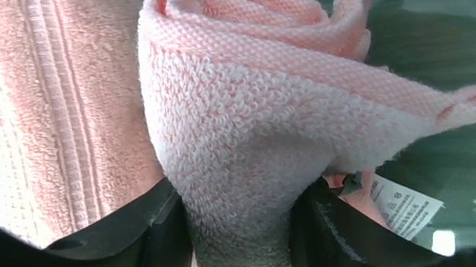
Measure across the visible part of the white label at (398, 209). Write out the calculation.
Actual size: about 2.3 cm
Endpoints: (374, 200), (429, 222)
Size in pixels = sqrt((429 - 374)^2 + (222 - 200)^2) = 59 px
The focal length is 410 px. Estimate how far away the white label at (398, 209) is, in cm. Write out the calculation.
Distance = focal length * actual size / size in pixels = 410 * 2.3 / 59 = 16.0 cm
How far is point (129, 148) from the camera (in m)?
0.155
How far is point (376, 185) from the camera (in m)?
0.161
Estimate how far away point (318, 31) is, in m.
0.089
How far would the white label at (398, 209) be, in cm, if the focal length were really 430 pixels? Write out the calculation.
Distance = focal length * actual size / size in pixels = 430 * 2.3 / 59 = 16.8 cm
